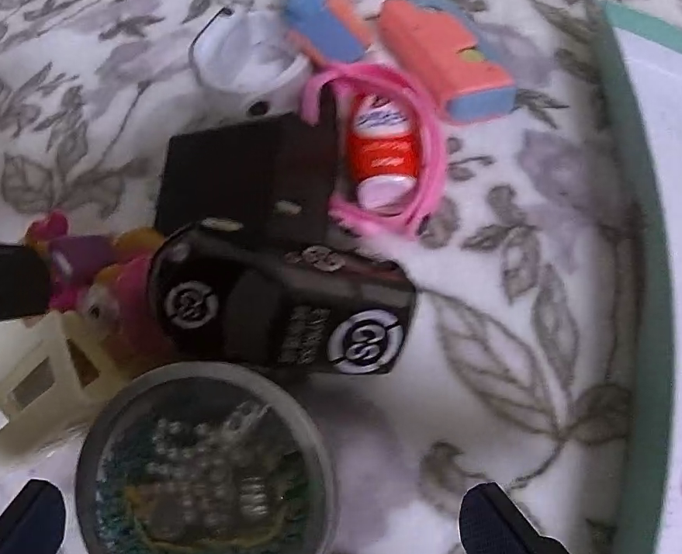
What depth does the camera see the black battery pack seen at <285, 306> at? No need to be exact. Depth: 0.11 m.
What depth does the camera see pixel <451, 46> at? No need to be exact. Depth: 0.18 m.
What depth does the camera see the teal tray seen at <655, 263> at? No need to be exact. Depth: 0.13 m.
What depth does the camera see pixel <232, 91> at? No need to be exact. Depth: 0.17 m.
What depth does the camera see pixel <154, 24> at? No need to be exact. Depth: 0.23 m.
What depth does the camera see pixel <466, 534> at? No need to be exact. Depth: 0.10 m.
